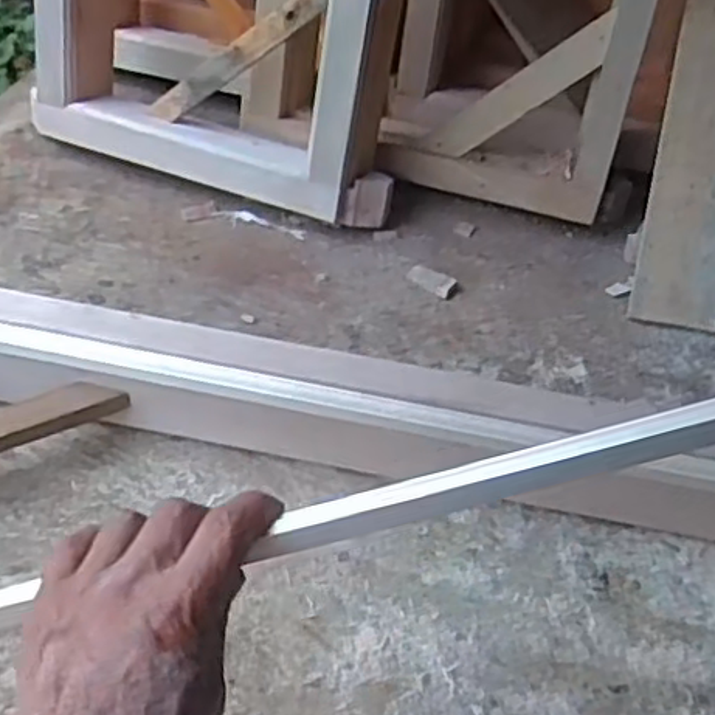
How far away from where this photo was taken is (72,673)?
13.88 inches

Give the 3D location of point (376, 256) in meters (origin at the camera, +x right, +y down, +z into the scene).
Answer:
(0.024, -0.124, 1.099)

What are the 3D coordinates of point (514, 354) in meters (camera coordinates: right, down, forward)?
(0.177, -0.003, 0.985)

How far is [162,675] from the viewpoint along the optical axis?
35.1 cm

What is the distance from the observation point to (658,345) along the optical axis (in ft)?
3.319

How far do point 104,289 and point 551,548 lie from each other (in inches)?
22.86

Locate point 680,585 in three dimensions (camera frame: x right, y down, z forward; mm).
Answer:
(289, 205, 778)

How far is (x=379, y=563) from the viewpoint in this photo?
0.789 m

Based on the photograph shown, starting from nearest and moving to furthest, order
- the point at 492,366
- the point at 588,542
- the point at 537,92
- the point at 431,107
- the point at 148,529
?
the point at 148,529
the point at 588,542
the point at 492,366
the point at 537,92
the point at 431,107

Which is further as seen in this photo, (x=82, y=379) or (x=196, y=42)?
(x=196, y=42)

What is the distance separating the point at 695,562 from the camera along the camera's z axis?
79.5 centimetres

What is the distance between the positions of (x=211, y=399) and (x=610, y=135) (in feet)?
1.944

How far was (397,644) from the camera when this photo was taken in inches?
28.75

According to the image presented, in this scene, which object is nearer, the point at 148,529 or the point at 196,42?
the point at 148,529

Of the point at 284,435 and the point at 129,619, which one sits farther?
the point at 284,435

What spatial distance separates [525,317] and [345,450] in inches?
12.38

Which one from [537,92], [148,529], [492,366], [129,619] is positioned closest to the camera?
[129,619]

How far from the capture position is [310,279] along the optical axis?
3.489 feet

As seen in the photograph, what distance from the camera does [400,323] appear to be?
1.013 m

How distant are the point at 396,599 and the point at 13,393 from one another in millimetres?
415

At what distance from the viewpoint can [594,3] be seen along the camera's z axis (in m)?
1.247

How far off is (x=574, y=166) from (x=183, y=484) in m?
0.631

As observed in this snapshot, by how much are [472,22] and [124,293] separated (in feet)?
2.164
